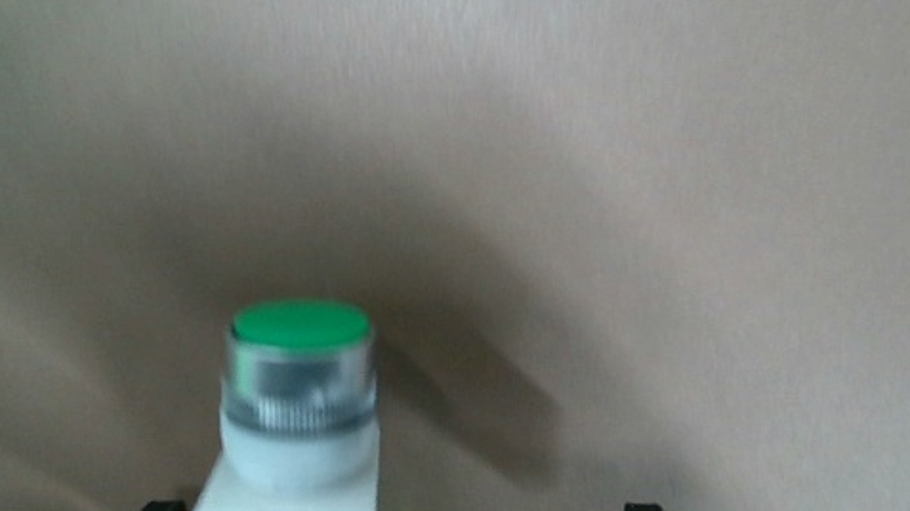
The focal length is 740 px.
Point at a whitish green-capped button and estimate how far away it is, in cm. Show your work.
Location: (290, 492)
Endpoints: (202, 492), (376, 499)
Apparent span = √((376 − 202)² + (499 − 492)²) = 174 px
True span ≈ 2.8 cm
Distance from the camera = focal length × true span ÷ apparent span = 740 × 2.8 ÷ 174 = 11.9 cm
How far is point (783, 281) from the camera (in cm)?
15.7
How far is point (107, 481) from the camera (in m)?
0.158
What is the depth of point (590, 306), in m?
0.155
